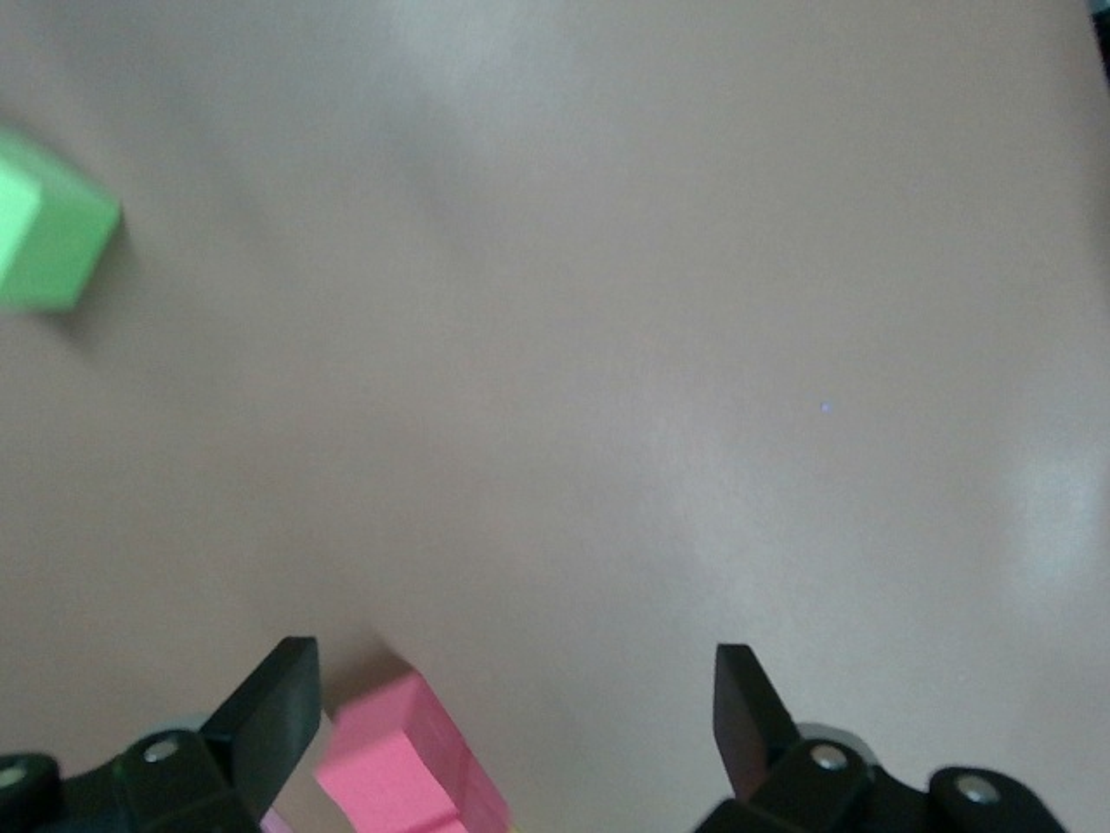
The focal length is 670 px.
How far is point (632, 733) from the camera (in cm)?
44.9
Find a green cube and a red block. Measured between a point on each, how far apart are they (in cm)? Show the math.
Green cube: pixel (44, 226), depth ≈ 30.9 cm
Red block: pixel (408, 766), depth ≈ 37.3 cm
Gap across the image ≈ 32.2 cm
Depth gap = 37.3 - 30.9 = 6.4 cm
Distance = √(gap across the image² + depth gap²) = √(32.2² + 6.4²) = 32.8 cm
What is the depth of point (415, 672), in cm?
43.0
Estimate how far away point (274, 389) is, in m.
0.383
